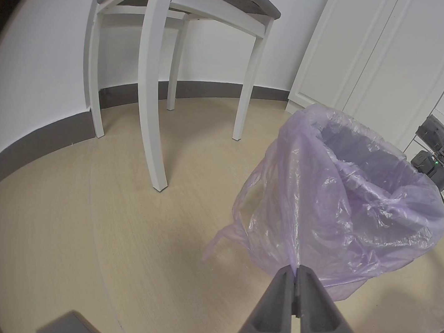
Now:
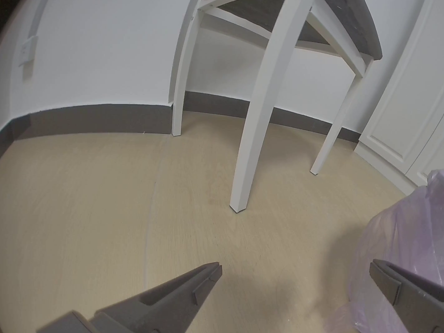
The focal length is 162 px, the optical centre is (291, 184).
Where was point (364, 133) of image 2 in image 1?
[292, 90]
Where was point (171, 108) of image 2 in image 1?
[90, 112]
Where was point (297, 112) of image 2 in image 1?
[220, 81]
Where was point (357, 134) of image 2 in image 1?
[286, 92]
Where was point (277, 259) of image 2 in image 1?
[198, 222]
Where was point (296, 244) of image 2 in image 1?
[216, 205]
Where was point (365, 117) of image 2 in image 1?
[292, 75]
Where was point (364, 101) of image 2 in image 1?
[290, 59]
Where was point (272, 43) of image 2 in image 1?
[143, 37]
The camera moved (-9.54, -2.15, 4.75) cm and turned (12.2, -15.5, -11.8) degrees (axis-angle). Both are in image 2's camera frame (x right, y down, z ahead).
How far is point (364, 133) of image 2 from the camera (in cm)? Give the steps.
In image 1: (292, 90)
Lens distortion: too large to triangulate
Estimated depth ≈ 98.5 cm
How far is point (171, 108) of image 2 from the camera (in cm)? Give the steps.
In image 1: (90, 112)
Lens distortion: too large to triangulate
Estimated depth ≈ 39.5 cm
